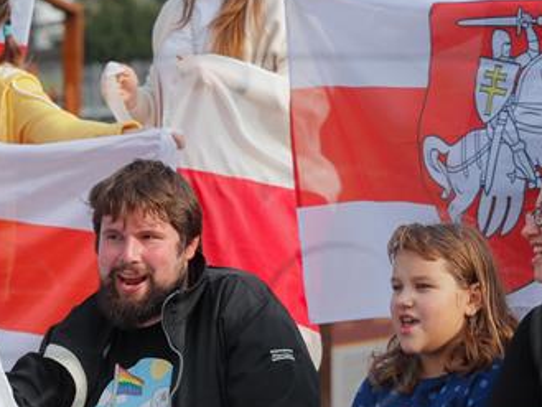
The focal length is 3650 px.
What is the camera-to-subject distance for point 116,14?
71.1 m

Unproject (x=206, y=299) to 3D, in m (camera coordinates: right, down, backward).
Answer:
(-0.14, 0.21, -8.19)

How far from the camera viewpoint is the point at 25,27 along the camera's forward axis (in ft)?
38.4

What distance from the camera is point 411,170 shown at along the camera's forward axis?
31.5 ft

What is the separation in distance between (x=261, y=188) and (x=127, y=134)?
1.62ft

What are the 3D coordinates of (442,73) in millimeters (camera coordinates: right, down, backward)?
(448, -341, -9547)

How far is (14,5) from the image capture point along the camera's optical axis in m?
11.7

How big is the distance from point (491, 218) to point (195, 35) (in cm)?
138

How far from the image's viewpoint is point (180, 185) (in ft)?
27.4

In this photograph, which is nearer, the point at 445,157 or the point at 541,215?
the point at 541,215

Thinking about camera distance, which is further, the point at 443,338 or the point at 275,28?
the point at 275,28

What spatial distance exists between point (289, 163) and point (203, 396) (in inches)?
89.6

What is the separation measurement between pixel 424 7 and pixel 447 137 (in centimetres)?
43

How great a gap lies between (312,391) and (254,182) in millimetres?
2115

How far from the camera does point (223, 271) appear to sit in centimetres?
829

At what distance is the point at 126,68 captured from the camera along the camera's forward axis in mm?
10280

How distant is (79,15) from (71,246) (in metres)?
5.78

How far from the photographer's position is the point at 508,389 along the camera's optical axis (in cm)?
734

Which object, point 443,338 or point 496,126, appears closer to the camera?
point 443,338

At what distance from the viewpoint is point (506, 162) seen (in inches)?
362

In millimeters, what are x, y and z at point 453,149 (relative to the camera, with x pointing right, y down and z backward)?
(471, -140, -9390)
